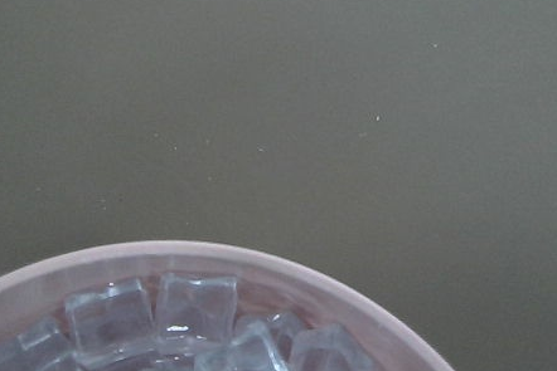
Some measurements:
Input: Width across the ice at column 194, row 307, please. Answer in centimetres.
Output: 2.5 cm.
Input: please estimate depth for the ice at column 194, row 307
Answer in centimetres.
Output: 18.8 cm.
